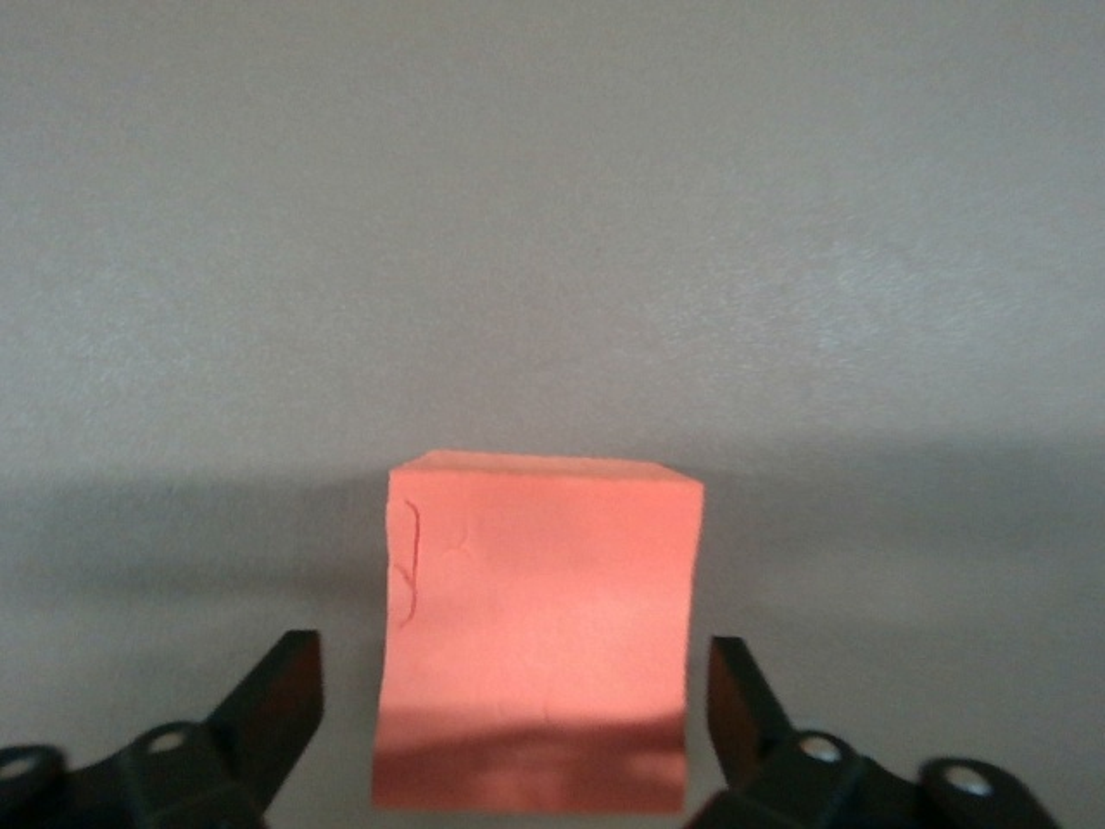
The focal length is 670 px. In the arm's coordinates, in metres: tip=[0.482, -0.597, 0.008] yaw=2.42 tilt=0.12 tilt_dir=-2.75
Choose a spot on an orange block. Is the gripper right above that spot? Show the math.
Orange block: pixel (539, 631)
Spot straight below the gripper: (515, 675)
Offset right in the picture ≈ 0.007 m
Offset up in the picture ≈ 0.024 m
Picture right, in the arm's axes = (cos(yaw), sin(yaw)) = (cos(2.42), sin(2.42)) = (-0.751, 0.661)
Picture up, in the arm's axes = (-sin(yaw), cos(yaw)) = (-0.661, -0.751)
Move = offset right × picture right + offset up × picture up = 0.007 × (-0.751, 0.661) + 0.024 × (-0.661, -0.751) = (-0.021, -0.013) m
Target = tip + move = (0.482, -0.597) + (-0.021, -0.013) = (0.461, -0.610) m
Distance to move = √((-0.021)² + (-0.013)²) = 0.025 m
Lined up (within 0.02 m)? 0.025 ≥ 0.02, so no
